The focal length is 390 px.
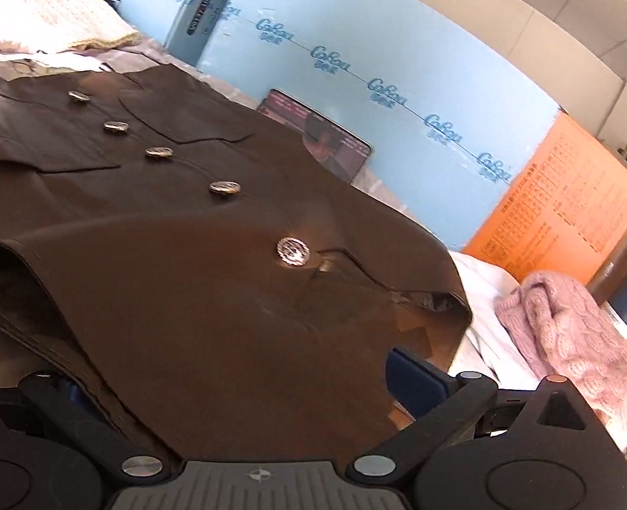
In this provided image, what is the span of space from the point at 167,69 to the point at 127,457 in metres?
0.500

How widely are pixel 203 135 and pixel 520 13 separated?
14.156 ft

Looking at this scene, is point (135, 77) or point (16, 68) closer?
point (16, 68)

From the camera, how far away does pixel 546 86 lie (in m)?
3.254

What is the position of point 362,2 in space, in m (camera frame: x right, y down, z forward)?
(0.076, -0.330, 0.443)

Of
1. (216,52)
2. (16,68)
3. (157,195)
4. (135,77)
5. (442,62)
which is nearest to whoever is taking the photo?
(157,195)

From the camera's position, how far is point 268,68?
1.644 ft

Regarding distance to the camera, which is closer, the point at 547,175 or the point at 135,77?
the point at 135,77

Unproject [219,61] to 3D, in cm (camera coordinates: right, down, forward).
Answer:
(-12.8, -27.9, 51.0)

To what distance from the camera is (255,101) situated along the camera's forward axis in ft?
1.697

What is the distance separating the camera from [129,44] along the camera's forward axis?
47.6 centimetres

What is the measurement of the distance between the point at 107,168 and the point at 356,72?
0.365 metres

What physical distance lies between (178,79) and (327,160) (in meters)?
0.217

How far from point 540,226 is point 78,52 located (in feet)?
2.296

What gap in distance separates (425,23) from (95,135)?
421 mm

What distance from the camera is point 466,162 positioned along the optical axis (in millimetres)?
497

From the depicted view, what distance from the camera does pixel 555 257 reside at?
1.714 ft

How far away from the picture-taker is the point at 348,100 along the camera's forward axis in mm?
499

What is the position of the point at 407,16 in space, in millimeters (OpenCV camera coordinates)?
(133, -307, 440)

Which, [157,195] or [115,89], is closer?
[157,195]

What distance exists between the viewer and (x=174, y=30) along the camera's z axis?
0.524 metres

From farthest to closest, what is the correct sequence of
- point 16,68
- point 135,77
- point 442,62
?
point 442,62 > point 135,77 > point 16,68

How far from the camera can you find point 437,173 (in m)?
0.510
